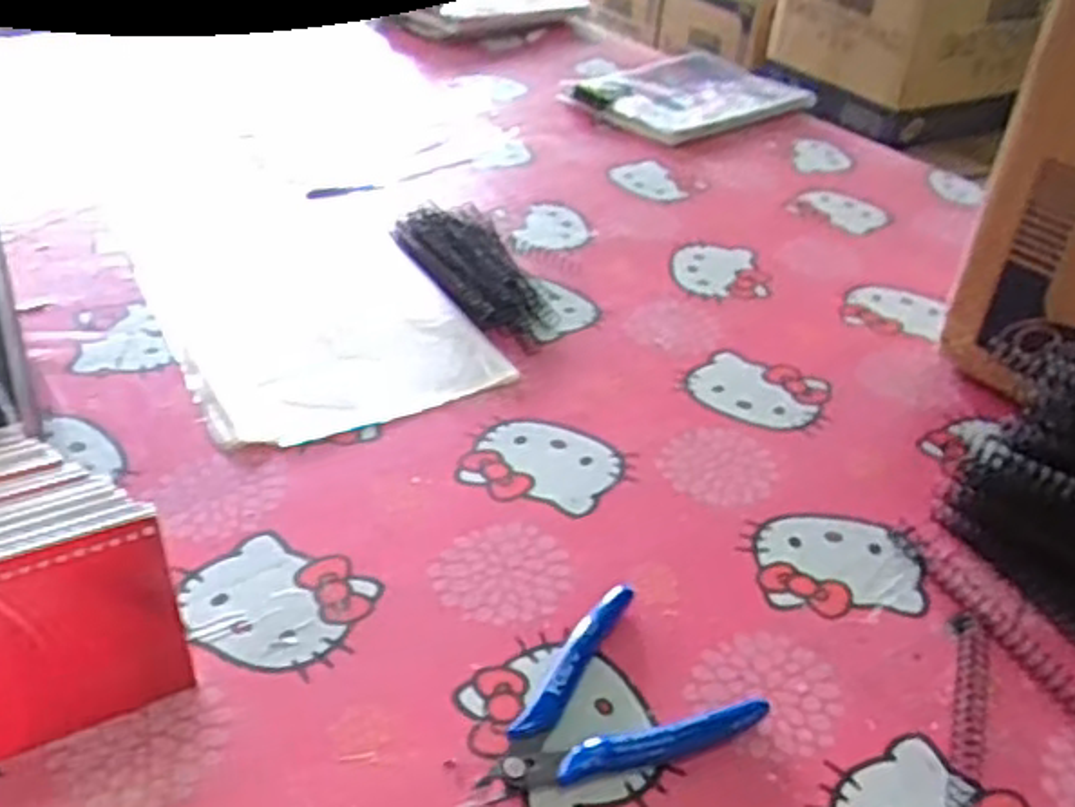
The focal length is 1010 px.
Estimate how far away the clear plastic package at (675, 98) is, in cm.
104.2
